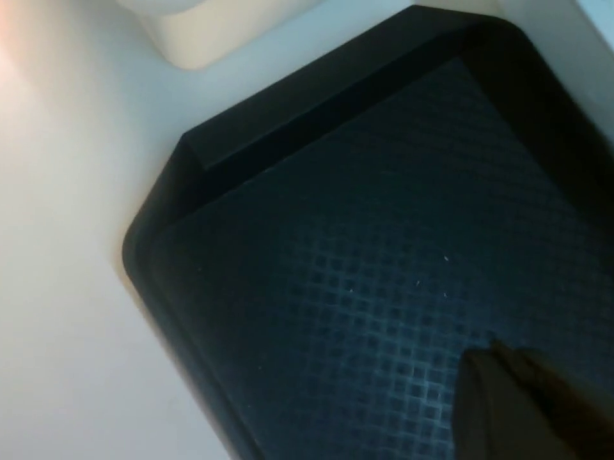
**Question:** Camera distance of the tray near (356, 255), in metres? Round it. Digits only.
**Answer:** 0.37

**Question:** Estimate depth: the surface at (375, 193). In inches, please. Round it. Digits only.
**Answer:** 15

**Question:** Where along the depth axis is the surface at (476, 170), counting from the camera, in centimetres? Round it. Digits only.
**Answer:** 39

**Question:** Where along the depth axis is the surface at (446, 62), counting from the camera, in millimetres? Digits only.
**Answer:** 402

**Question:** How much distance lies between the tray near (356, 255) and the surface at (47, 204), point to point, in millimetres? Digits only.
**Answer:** 193

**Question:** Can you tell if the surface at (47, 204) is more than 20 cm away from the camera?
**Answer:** yes

